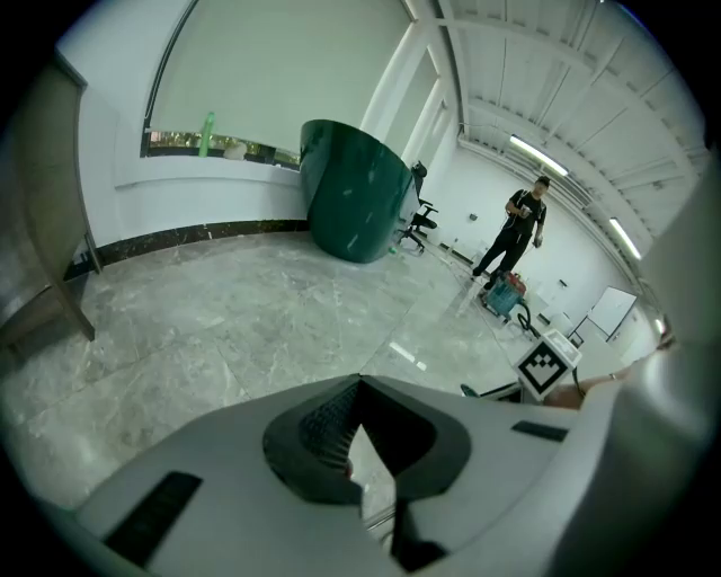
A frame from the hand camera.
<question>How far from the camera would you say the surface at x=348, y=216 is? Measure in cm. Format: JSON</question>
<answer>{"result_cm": 87.3}</answer>
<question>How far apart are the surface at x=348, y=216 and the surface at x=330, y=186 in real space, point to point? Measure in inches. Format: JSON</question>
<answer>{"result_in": 7.2}</answer>
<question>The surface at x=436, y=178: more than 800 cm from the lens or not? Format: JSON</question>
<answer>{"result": false}</answer>
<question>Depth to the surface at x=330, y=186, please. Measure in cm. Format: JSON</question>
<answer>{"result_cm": 76.9}</answer>
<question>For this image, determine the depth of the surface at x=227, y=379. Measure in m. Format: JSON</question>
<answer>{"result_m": 0.338}</answer>
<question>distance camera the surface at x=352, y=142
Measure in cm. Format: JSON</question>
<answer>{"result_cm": 58.1}</answer>
